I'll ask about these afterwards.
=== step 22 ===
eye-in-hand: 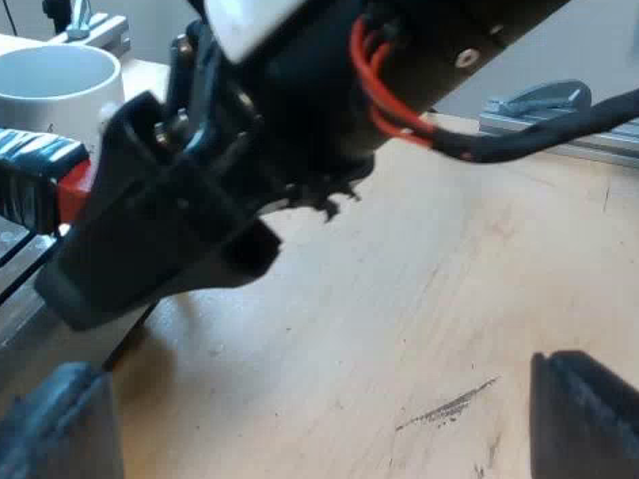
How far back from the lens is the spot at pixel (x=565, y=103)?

Approx. 612 mm

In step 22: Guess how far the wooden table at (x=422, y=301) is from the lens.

Approx. 457 mm

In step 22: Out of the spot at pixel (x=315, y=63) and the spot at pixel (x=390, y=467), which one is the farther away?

The spot at pixel (x=390, y=467)

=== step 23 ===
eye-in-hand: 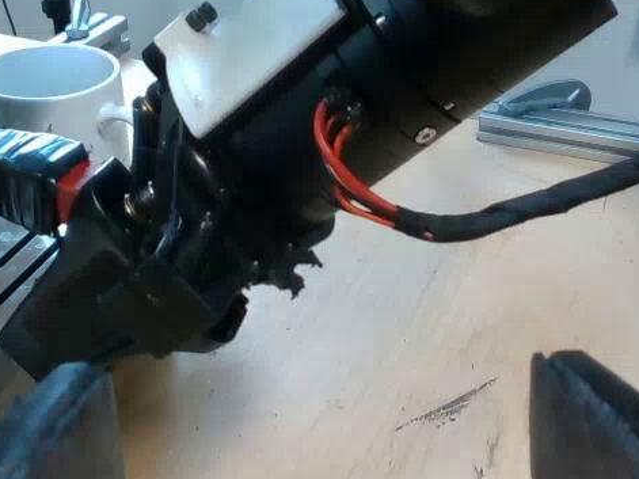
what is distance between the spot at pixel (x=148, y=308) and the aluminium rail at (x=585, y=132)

Approx. 439 mm

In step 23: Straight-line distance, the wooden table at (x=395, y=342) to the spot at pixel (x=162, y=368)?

Approx. 120 mm

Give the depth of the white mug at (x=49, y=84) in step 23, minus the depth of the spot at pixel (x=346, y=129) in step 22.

280 mm

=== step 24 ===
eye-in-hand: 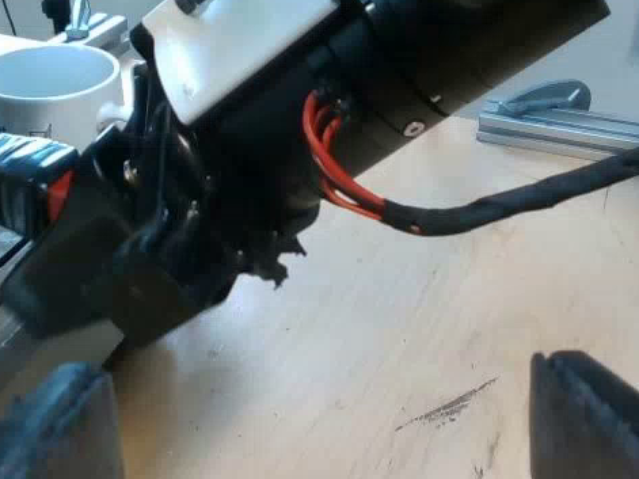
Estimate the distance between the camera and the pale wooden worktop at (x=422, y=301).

Approx. 457 mm

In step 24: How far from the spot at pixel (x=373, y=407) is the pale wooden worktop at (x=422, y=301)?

Approx. 87 mm

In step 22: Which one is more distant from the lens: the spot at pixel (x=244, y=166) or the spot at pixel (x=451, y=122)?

The spot at pixel (x=451, y=122)

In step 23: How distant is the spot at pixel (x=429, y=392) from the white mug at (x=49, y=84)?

Approx. 292 mm

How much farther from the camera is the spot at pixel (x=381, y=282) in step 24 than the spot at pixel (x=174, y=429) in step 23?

97 mm

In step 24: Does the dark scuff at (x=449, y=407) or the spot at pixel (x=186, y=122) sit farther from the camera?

The dark scuff at (x=449, y=407)

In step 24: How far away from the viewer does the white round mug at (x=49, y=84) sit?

Approx. 499 mm

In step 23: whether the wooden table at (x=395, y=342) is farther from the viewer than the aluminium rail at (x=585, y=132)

No

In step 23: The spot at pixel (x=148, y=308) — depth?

Approx. 235 mm

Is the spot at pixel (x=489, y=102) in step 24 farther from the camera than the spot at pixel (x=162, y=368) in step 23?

Yes

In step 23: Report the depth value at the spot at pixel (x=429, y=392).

Approx. 400 mm

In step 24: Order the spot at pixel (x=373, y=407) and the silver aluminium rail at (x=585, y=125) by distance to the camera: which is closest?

The spot at pixel (x=373, y=407)

